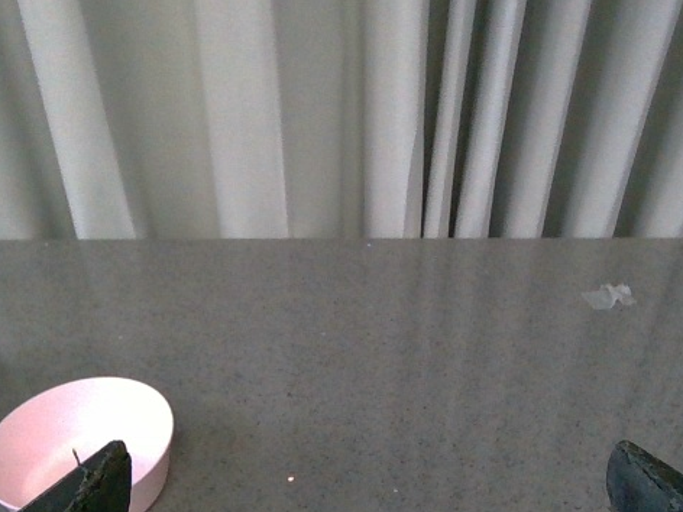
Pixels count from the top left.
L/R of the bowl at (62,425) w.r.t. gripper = left
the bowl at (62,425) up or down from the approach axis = down
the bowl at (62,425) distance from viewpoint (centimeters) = 41.7
